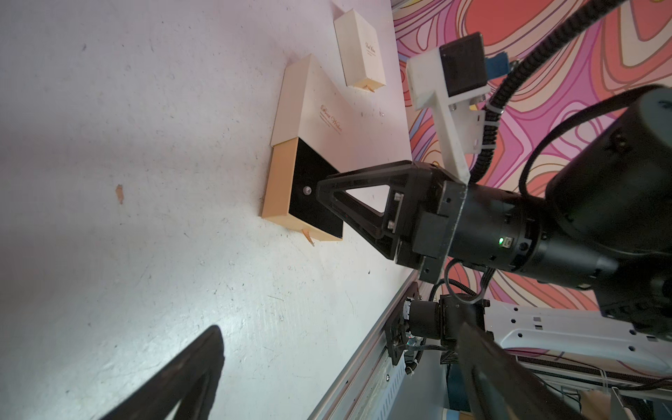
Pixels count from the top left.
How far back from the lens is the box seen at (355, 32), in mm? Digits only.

347

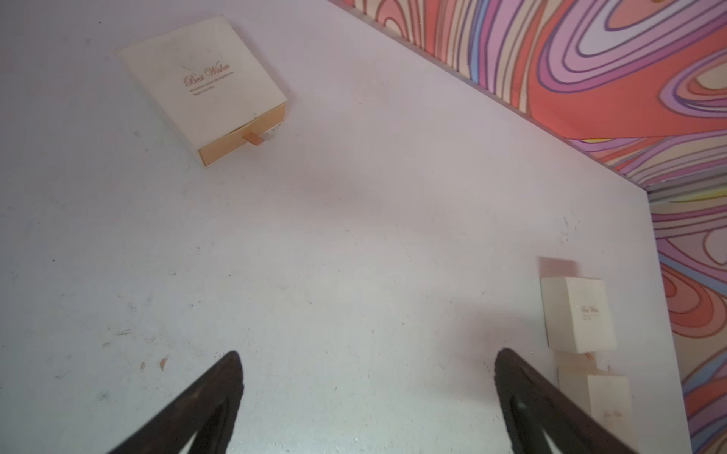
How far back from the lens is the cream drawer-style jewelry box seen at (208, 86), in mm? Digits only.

211

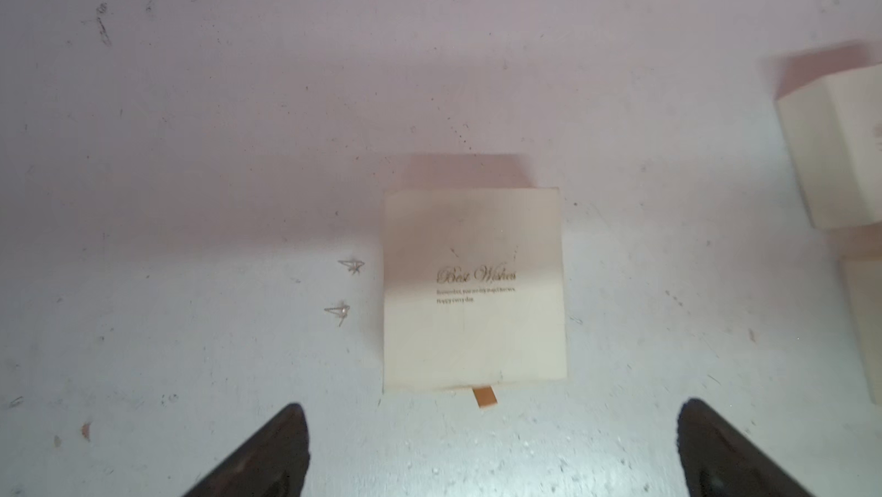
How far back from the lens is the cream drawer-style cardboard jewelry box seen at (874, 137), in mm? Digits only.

231

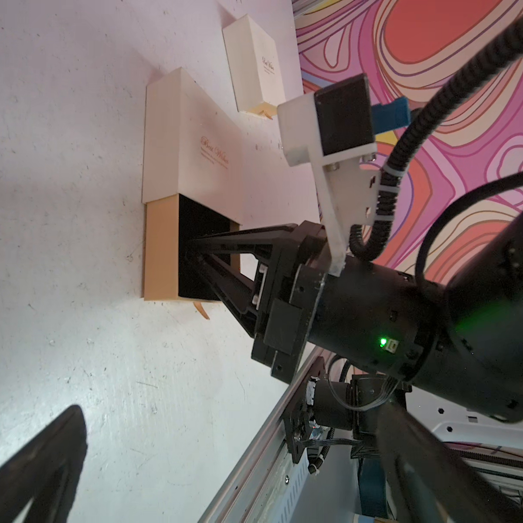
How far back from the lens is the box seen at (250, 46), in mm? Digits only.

343

